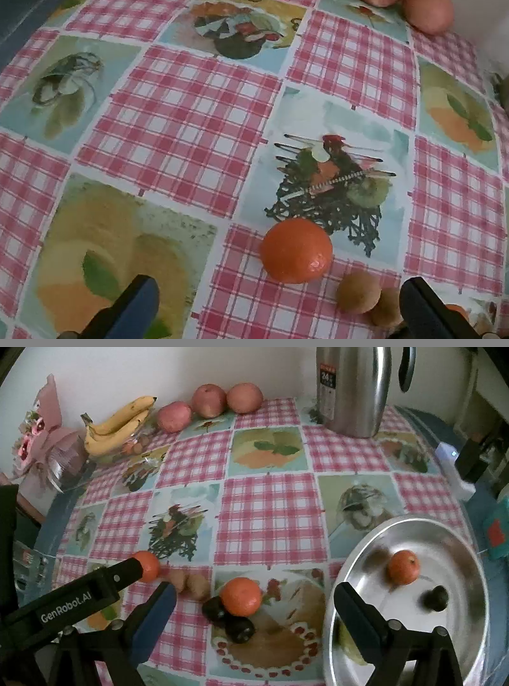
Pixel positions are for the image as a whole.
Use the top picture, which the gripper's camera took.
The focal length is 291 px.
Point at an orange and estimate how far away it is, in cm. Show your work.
Position in the image: (296, 249)
Endpoints: (262, 262), (330, 239)
Apparent size = √((330 - 262)² + (262 - 239)²) = 72 px
Actual size ≈ 3.8 cm
Distance from the camera = focal length · actual size / apparent size = 291 · 3.8 / 72 = 15.4 cm
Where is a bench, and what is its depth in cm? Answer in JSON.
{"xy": [186, 114], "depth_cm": 19.7}
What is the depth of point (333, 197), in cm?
19.5
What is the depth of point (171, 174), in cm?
18.0
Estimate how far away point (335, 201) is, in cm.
19.4
